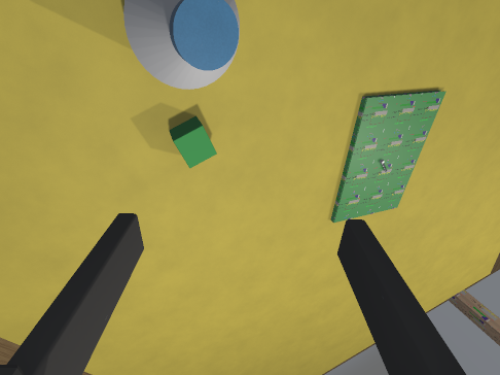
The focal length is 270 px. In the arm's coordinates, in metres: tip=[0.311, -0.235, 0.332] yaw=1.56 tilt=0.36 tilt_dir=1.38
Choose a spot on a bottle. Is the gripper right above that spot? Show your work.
Bottle: pixel (192, 37)
Going straight down, the gripper lands at: (166, 90)
Error right in the picture ~ -0.001 m
Error up in the picture ~ 0.060 m
Picture right, in the arm's axes = (cos(yaw), sin(yaw)) = (cos(1.56), sin(1.56)) = (0.011, 1.000)
Picture up, in the arm's axes = (-sin(yaw), cos(yaw)) = (-1.000, 0.011)
Move = error right * picture right + error up * picture up = -0.001 * (0.011, 1.000) + 0.060 * (-1.000, 0.011) = (-0.060, 0.000) m
Target = tip + move = (0.311, -0.235) + (-0.060, 0.000) = (0.251, -0.235) m
Distance to move = sqrt((-0.060)**2 + 0.000**2) = 0.060 m
Lined up (within 0.02 m)? 0.060 >= 0.02, so no
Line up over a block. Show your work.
Block: pixel (192, 141)
Going straight down, the gripper lands at: (166, 90)
Error right in the picture ~ 0.019 m
Error up in the picture ~ -0.047 m
Picture right, in the arm's axes = (cos(yaw), sin(yaw)) = (cos(1.56), sin(1.56)) = (0.011, 1.000)
Picture up, in the arm's axes = (-sin(yaw), cos(yaw)) = (-1.000, 0.011)
Move = error right * picture right + error up * picture up = 0.019 * (0.011, 1.000) + (-0.047) * (-1.000, 0.011) = (0.047, 0.018) m
Target = tip + move = (0.311, -0.235) + (0.047, 0.018) = (0.358, -0.217) m
Distance to move = sqrt(0.047**2 + 0.018**2) = 0.050 m
Lined up before the move (within 0.02 m)? 0.050 >= 0.02, so no
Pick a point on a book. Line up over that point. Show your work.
Book: pixel (390, 141)
Going straight down, the gripper lands at: (166, 90)
Error right in the picture ~ 0.346 m
Error up in the picture ~ -0.095 m
Picture right, in the arm's axes = (cos(yaw), sin(yaw)) = (cos(1.56), sin(1.56)) = (0.011, 1.000)
Picture up, in the arm's axes = (-sin(yaw), cos(yaw)) = (-1.000, 0.011)
Move = error right * picture right + error up * picture up = 0.346 * (0.011, 1.000) + (-0.095) * (-1.000, 0.011) = (0.099, 0.345) m
Target = tip + move = (0.311, -0.235) + (0.099, 0.345) = (0.410, 0.110) m
Distance to move = sqrt(0.099**2 + 0.345**2) = 0.359 m
Lined up before the move (within 0.02 m)? 0.359 >= 0.02, so no
